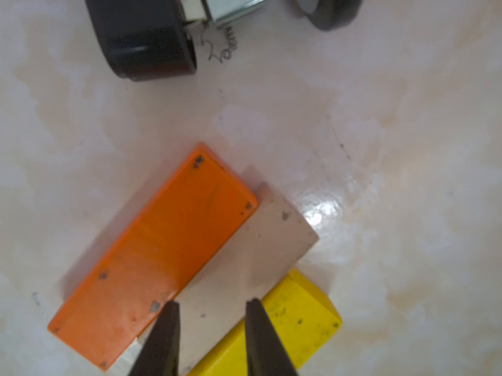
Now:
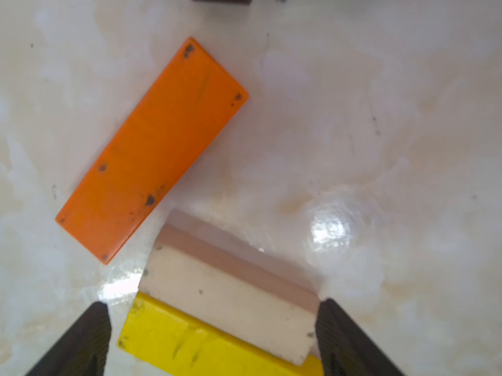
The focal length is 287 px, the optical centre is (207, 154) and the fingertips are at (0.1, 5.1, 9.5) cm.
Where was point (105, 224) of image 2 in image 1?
[107, 331]
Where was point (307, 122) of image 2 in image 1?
[280, 164]
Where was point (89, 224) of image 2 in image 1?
[88, 332]
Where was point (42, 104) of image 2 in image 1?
[3, 213]
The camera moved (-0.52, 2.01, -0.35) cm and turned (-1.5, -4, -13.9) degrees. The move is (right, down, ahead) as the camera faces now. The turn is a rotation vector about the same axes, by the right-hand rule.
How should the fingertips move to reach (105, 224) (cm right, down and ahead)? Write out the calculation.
Same point in image 1: (107, 331)
Lens distortion: small, but non-square pixels can throw off triangulation
Depth by eye ≈ 11.7 cm
Right of the camera ≈ -4.2 cm
Down from the camera ≈ 2.7 cm
Offset = (right, down, depth) − fingertips = (-4.2, 2.7, 11.7) − (0.1, 5.1, 9.5) = (-4.3, -2.4, 2.2) cm
Between the fingers? no
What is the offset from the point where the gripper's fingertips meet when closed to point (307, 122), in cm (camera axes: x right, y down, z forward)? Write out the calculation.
Same point in image 1: (280, 164)
Lens distortion: small
Corrected for the turn = (280, 164) rotated by (1.5, 4, 13.9) degrees = (298, 177)
Parallax in y = 177 − 122 = 55 px
Pixels from centre = 177 − 154 = 23 px
Depth = (focal length × move down − pixels from centre × move ahead) / parallax = (287 × 2.01 − 23 × (-0.35)) / 55 = (576.87 − (-8.05)) / 55 = 584.92 / 55 = 10.6 cm
Right of the camera = (x − centre x) × depth / focal length = (307 − 207) × 10.6 / 287 = 3.7 cm
Down from the camera = (y − centre y) × depth / focal length = (122 − 154) × 10.6 / 287 = -1.2 cm
Offset = (right, down, depth) − fingertips = (3.7, -1.2, 10.6) − (0.1, 5.1, 9.5) = (3.6, -6.3, 1.1) cm
Between the fingers? no
